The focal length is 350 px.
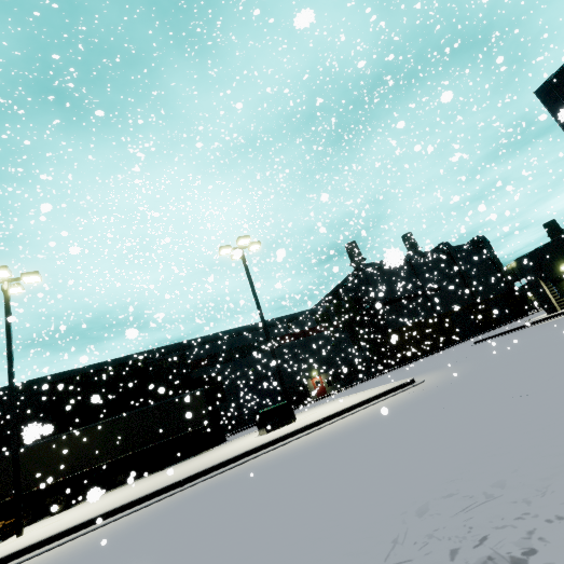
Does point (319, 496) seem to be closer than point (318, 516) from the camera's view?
No

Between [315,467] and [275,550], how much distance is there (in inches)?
127

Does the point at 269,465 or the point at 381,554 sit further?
the point at 269,465

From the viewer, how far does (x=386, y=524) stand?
10.4ft

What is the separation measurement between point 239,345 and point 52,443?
22.8m

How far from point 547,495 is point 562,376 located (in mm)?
4569

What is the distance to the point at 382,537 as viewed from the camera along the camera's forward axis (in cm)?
297

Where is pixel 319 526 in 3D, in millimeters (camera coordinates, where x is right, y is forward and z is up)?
(414, 3763, -2562)

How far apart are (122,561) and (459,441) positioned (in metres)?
5.24

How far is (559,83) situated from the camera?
72.5 feet

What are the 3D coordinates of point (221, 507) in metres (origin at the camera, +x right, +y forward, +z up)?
(-1.04, 6.50, -4.00)

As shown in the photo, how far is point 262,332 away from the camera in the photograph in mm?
43984

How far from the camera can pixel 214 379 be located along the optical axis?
29830mm

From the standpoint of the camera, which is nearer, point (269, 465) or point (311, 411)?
point (269, 465)

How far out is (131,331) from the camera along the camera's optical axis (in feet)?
18.5

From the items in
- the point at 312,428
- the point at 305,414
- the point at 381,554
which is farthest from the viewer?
the point at 305,414

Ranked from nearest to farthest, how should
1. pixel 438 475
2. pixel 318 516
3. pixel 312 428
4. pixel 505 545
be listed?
1. pixel 505 545
2. pixel 438 475
3. pixel 318 516
4. pixel 312 428

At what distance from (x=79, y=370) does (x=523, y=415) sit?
40.1 m

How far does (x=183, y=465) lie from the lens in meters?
17.0

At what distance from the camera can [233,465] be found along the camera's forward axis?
11293 millimetres

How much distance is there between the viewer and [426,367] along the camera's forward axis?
24.8m

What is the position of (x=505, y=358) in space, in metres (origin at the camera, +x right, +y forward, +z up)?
(7.91, 11.82, -2.70)

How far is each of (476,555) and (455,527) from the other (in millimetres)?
437
